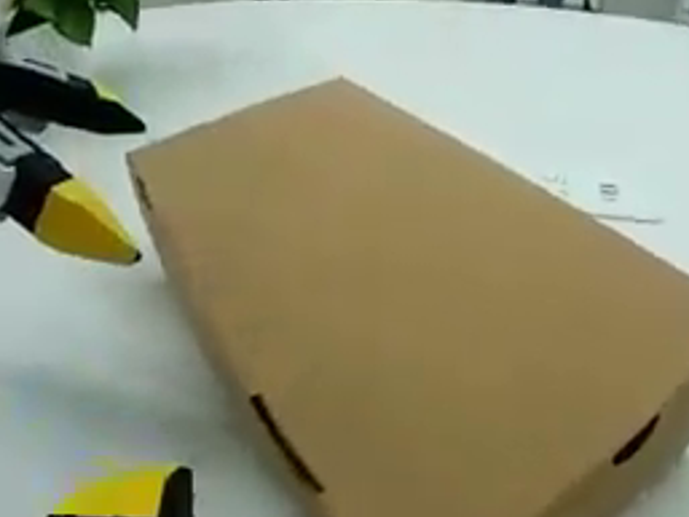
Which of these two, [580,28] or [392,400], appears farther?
[580,28]

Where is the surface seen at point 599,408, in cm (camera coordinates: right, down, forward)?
(7.1, 4.4, 14.5)

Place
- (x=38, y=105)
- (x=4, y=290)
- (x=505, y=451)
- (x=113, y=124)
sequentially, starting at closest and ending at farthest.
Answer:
(x=505, y=451) < (x=38, y=105) < (x=113, y=124) < (x=4, y=290)

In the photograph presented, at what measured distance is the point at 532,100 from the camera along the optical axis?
21.00 inches

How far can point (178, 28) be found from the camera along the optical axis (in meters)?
0.933

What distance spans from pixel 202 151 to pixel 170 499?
0.233 metres

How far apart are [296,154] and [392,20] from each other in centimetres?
62.0

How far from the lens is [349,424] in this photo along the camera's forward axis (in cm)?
15.5

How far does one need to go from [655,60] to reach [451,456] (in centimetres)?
67.2

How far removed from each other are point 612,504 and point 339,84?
297mm

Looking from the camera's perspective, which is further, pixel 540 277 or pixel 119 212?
pixel 119 212

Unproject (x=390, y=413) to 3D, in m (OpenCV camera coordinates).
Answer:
(0.012, 0.044, 0.156)

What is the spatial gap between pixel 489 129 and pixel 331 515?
0.420 meters

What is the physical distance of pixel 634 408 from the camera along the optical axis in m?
0.143

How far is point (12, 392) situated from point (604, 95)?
593 mm

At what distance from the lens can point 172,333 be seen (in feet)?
1.074

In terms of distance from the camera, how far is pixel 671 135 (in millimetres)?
453

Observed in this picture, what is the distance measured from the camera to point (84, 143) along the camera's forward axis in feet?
1.870

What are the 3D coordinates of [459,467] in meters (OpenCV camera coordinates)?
(0.028, 0.055, 0.139)

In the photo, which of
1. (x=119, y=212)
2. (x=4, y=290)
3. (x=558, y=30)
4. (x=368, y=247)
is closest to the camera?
(x=368, y=247)

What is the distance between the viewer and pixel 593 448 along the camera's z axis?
135 mm

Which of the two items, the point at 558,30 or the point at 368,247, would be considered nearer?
the point at 368,247

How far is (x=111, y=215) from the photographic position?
0.774 ft
